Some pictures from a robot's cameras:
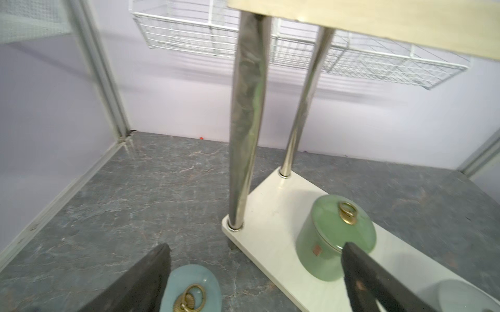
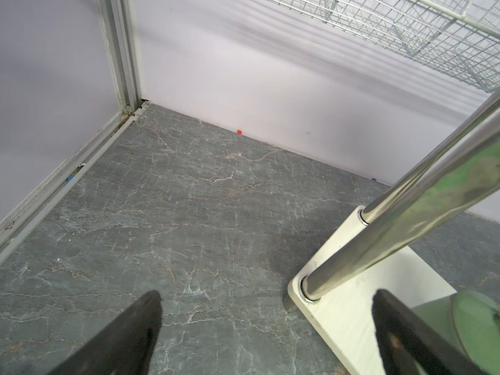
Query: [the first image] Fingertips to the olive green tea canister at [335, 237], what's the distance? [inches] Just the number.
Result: 5.9
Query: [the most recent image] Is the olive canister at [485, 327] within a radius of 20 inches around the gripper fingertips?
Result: yes
